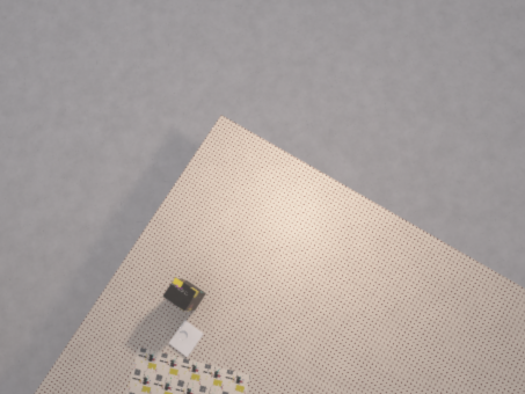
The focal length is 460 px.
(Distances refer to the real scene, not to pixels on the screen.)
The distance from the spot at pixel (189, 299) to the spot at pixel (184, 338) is 7.6 inches.
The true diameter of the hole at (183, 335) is 1.0 inches.
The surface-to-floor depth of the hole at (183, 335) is 0.3 inches.
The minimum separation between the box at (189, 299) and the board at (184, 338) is 1.3 inches.
